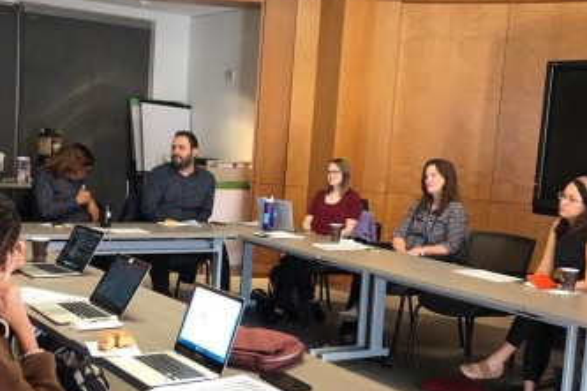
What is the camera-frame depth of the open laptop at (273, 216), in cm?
600.2
